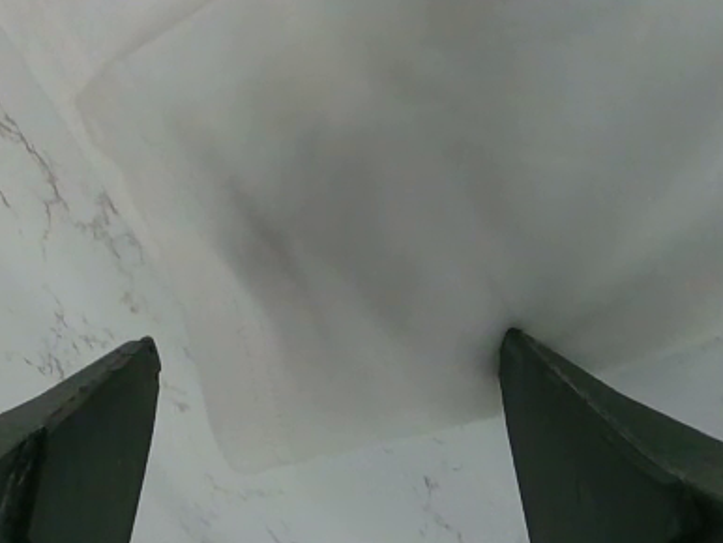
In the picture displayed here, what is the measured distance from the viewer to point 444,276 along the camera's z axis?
0.15m

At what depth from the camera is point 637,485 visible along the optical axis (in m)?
0.09

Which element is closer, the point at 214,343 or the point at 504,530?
the point at 504,530

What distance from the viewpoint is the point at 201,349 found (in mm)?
204

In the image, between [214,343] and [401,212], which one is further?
[214,343]

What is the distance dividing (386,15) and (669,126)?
54 mm

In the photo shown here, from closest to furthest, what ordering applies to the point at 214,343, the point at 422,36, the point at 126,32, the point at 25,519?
1. the point at 25,519
2. the point at 422,36
3. the point at 126,32
4. the point at 214,343

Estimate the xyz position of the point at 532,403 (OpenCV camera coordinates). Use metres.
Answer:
(0.030, 0.023, 0.129)

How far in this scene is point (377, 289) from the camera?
160 mm

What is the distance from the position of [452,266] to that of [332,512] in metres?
0.09

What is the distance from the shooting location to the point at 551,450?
119mm

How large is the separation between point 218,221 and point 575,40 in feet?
0.30

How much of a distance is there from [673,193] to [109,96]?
132mm

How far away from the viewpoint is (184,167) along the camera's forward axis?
0.567 ft

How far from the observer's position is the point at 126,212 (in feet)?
0.65

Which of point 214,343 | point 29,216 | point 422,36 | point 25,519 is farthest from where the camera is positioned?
point 29,216

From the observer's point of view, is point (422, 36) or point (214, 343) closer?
point (422, 36)

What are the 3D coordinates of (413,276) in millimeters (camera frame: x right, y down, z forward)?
(11, 1, 155)

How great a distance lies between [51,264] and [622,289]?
16.9 centimetres

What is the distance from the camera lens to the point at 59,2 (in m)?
0.18

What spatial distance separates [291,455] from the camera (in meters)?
0.20

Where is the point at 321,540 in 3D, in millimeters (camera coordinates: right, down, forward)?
(-12, 78, 213)

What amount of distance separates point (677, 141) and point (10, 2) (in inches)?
6.46
